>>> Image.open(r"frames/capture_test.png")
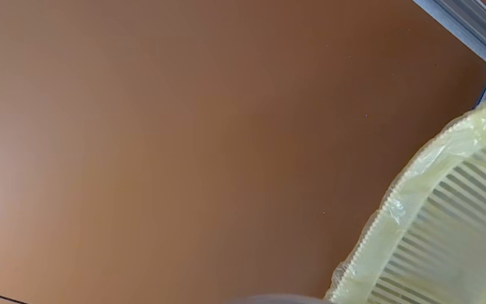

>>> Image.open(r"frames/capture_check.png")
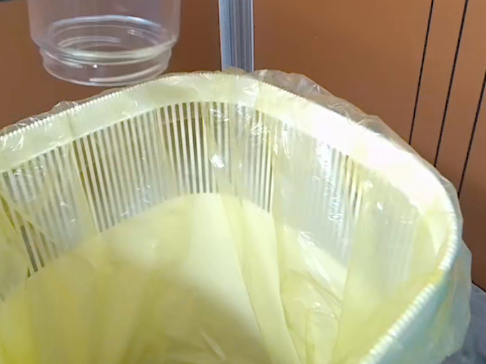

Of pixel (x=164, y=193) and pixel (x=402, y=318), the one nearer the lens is pixel (x=402, y=318).
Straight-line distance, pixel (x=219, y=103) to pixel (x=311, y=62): 38.7cm.
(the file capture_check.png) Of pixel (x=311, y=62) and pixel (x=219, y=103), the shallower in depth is pixel (x=219, y=103).
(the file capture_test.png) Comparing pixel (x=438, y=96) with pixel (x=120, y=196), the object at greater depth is pixel (x=438, y=96).
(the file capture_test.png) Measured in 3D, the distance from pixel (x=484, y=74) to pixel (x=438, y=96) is 9.6cm.
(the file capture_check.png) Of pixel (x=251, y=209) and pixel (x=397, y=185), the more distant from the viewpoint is pixel (x=251, y=209).
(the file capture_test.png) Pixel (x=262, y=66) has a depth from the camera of 57.8cm.
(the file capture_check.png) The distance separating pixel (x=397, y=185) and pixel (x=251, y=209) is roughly 15.2cm.
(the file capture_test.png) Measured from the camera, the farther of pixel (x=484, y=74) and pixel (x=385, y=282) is pixel (x=484, y=74).
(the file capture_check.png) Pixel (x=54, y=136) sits 31.7cm from the camera.
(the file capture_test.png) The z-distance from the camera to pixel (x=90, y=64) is 53.0cm.
